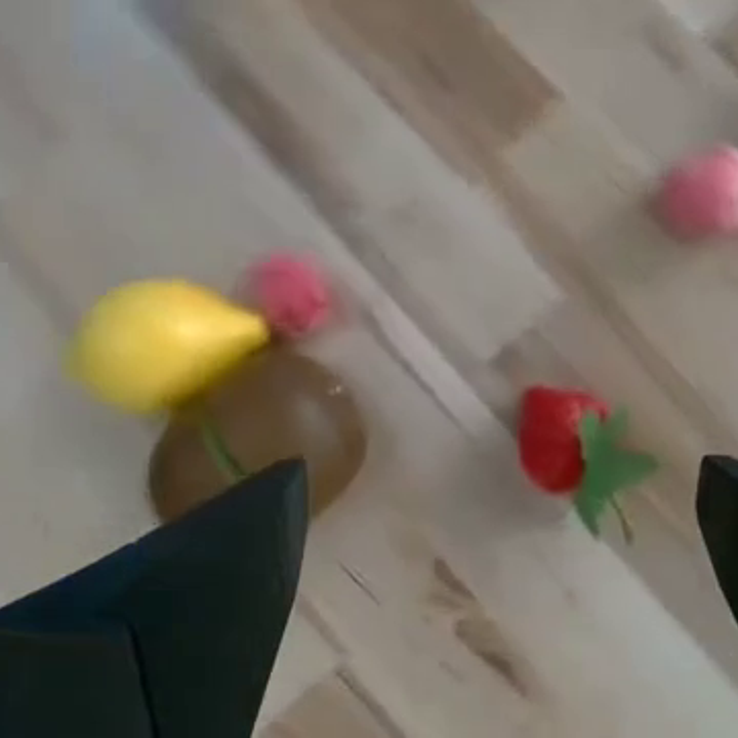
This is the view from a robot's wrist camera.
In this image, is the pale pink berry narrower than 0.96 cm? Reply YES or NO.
NO.

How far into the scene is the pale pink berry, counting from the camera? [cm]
20.9 cm from the camera.

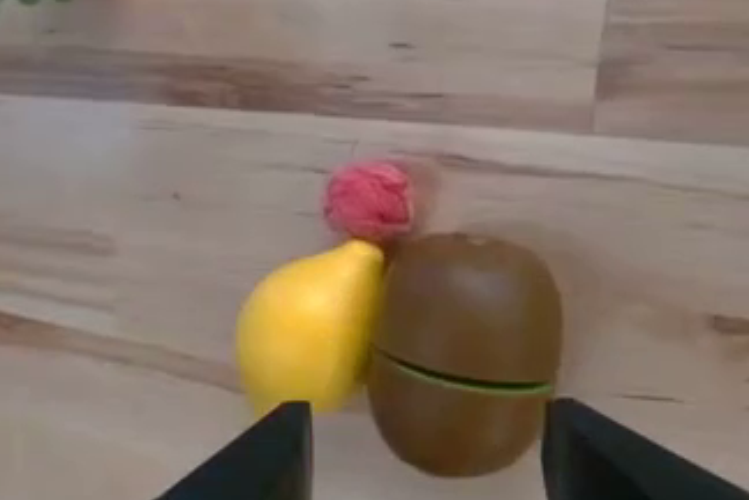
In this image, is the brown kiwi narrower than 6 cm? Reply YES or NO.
YES.

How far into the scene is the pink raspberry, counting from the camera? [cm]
21.2 cm from the camera.

